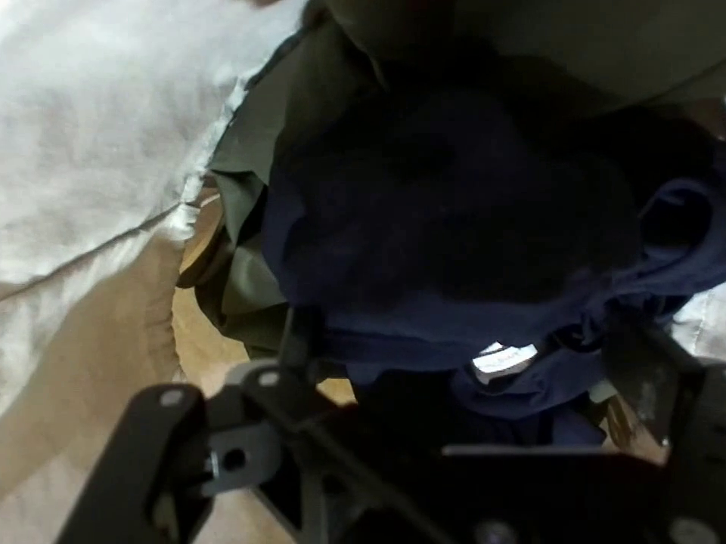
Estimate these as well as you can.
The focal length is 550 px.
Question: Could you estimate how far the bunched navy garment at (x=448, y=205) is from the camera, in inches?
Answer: 6.1

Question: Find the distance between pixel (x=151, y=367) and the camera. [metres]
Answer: 0.314

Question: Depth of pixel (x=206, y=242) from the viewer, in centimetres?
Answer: 33.5

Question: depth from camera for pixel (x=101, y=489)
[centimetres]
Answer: 8.5

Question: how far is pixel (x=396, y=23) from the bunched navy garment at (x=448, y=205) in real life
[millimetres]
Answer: 61

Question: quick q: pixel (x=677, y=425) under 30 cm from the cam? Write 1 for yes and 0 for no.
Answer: 1

